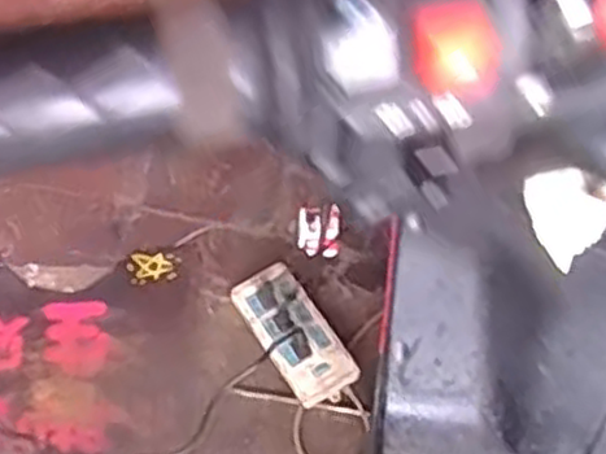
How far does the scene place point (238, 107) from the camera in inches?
7.86

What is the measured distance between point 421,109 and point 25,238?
1199 mm

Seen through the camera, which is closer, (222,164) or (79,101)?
(79,101)

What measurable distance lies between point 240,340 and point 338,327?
13.9cm

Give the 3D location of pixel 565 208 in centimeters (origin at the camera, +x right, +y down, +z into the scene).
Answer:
(13.5, -0.9, 48.3)

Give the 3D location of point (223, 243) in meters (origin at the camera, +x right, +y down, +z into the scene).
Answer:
(-0.113, 0.024, 1.294)

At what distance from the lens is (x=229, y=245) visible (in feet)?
4.240

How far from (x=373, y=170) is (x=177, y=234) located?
1.120m

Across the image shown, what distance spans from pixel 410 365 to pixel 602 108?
50.7cm

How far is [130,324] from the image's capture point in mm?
1221

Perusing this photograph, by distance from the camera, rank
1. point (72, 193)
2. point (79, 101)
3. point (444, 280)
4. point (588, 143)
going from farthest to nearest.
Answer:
point (72, 193) > point (444, 280) > point (588, 143) > point (79, 101)

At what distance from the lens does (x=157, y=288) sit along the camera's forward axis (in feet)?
4.084

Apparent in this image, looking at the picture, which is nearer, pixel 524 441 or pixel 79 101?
pixel 79 101

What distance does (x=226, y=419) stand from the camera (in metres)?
1.181

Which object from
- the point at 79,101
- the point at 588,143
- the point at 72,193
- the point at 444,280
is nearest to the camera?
the point at 79,101

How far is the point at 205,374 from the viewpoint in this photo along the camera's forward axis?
3.949 ft

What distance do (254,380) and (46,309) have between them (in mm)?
310

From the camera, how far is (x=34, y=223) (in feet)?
4.309

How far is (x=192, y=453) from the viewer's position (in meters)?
1.163

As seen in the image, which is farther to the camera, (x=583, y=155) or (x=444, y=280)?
(x=444, y=280)

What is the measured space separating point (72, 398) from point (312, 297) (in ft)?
1.162

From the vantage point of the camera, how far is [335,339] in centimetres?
119.4

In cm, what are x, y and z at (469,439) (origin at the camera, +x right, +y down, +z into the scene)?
(15.3, 19.6, 83.6)
